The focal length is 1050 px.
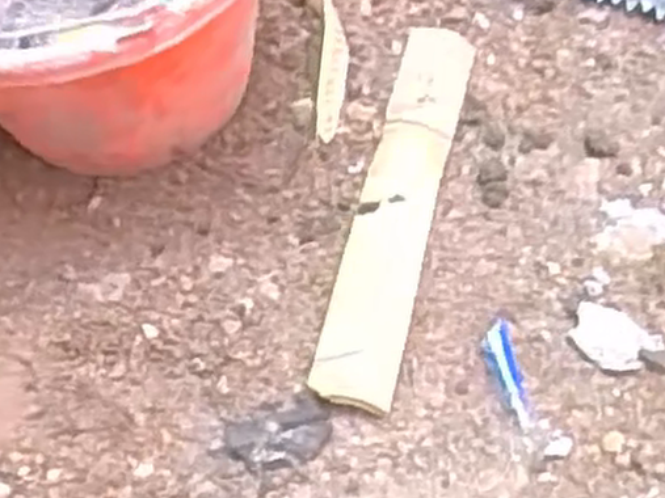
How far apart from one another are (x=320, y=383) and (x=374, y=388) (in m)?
0.027

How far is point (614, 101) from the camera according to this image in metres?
0.626

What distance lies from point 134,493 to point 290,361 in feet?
0.336

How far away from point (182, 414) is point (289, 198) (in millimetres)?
141

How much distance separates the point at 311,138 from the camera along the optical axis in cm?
61.5

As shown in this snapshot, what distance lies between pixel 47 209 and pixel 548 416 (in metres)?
0.304

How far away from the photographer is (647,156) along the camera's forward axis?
0.598m

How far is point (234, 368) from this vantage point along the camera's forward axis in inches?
21.19

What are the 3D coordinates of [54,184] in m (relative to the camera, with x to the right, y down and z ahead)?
(-0.164, -0.038, 0.618)

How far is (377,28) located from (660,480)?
1.078 feet

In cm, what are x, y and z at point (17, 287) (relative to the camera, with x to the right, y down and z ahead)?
(-17.3, 2.1, 57.2)

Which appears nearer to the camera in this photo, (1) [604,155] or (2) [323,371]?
(2) [323,371]

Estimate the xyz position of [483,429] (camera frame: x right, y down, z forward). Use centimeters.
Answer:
(7.4, 8.8, 51.0)

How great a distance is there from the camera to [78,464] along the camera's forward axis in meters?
0.513

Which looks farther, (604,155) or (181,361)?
(604,155)

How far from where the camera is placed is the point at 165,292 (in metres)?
0.557

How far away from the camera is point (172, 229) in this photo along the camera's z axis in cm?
59.2

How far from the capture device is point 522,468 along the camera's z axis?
1.636ft

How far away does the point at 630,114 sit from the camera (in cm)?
62.0

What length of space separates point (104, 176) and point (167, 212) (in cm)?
4.7
